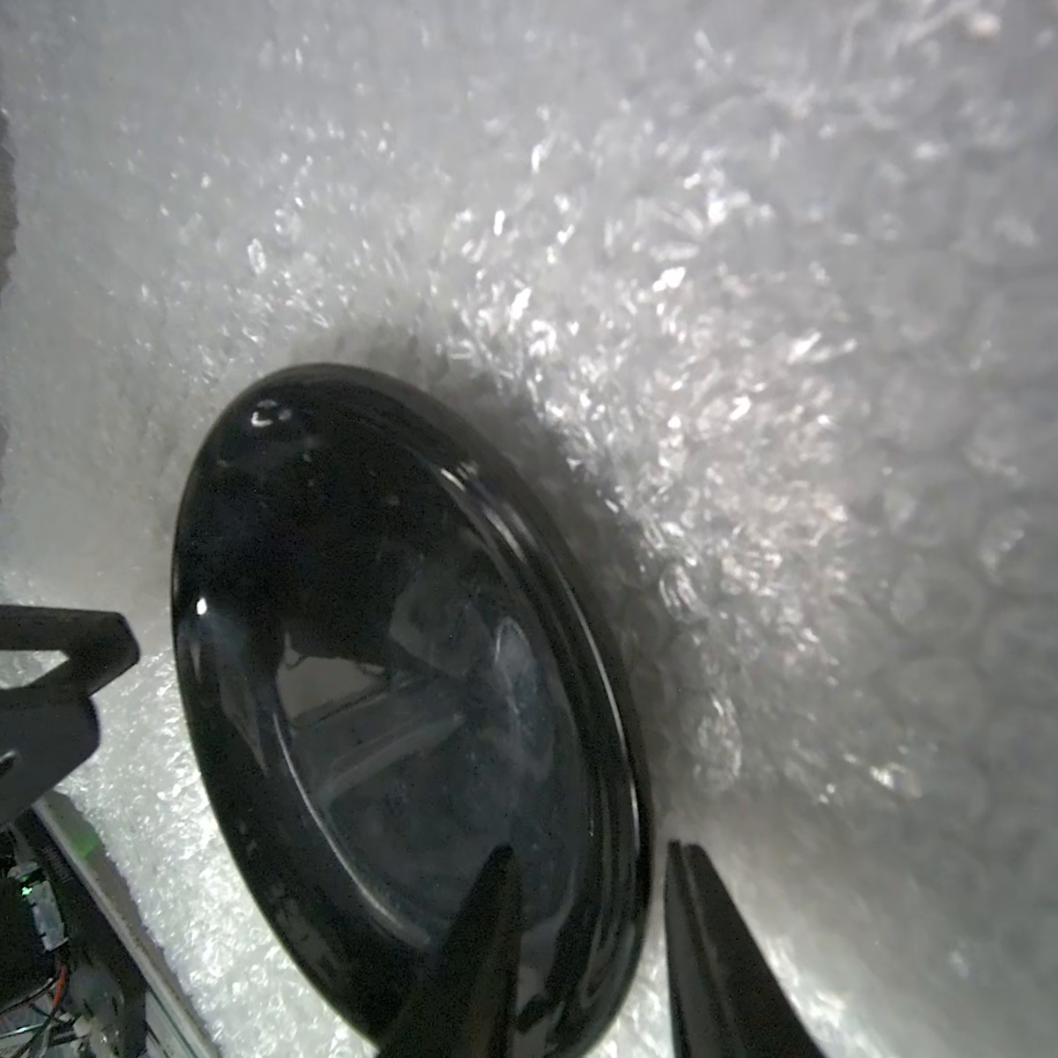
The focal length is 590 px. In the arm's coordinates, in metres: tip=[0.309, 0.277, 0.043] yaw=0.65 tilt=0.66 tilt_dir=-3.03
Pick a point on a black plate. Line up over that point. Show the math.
Black plate: pixel (404, 685)
Where the gripper would land: (689, 796)
Gap right in the picture ≈ -0.069 m
Gap up in the picture ≈ 0.008 m
Picture right, in the arm's axes = (cos(yaw), sin(yaw)) = (cos(0.65), sin(0.65)) = (0.796, 0.605)
Picture up, in the arm's axes = (-sin(yaw), cos(yaw)) = (-0.605, 0.796)
Move = gap right · picture right + gap up · picture up = -0.069 · (0.796, 0.605) + 0.008 · (-0.605, 0.796) = (-0.060, -0.035) m
Target = tip + move = (0.309, 0.277) + (-0.060, -0.035) = (0.249, 0.242) m
Length of the move = √((-0.060)² + (-0.035)²) = 0.069 m
Lined up before moving (within 0.02 m)? 0.069 ≥ 0.02, so no
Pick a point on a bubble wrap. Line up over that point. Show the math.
Bubble wrap: pixel (957, 328)
Where the gripper would land: (689, 796)
Gap right in the picture ≈ 0.039 m
Gap up in the picture ≈ 0.077 m
Picture right, in the arm's axes = (cos(yaw), sin(yaw)) = (cos(0.65), sin(0.65)) = (0.796, 0.605)
Picture up, in the arm's axes = (-sin(yaw), cos(yaw)) = (-0.605, 0.796)
Move = gap right · picture right + gap up · picture up = 0.039 · (0.796, 0.605) + 0.077 · (-0.605, 0.796) = (-0.016, 0.085) m
Target = tip + move = (0.309, 0.277) + (-0.016, 0.085) = (0.293, 0.362) m
Length of the move = √((-0.016)² + 0.085²) = 0.086 m
Lined up before moving (within 0.02 m)? 0.086 ≥ 0.02, so no
